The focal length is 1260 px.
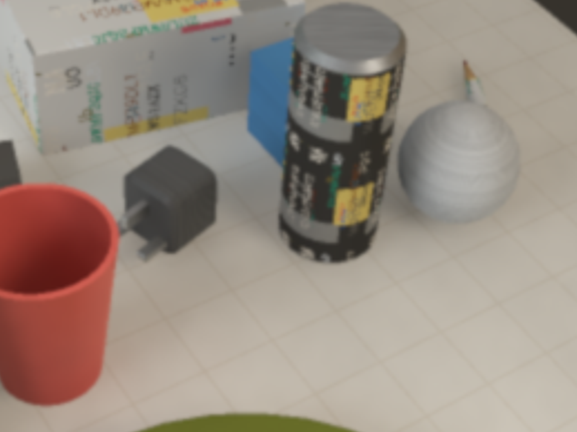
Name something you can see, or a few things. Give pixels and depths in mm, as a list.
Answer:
- cup [41,257]: 592 mm
- ball [457,161]: 645 mm
- can [339,130]: 594 mm

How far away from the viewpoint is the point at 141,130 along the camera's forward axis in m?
0.724

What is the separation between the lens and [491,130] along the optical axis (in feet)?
2.140

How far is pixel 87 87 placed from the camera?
68.8cm

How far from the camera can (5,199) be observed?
22.26 inches

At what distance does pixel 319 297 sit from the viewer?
0.647 meters

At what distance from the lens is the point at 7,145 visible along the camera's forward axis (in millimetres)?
669

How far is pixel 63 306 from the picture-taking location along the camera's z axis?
0.530m
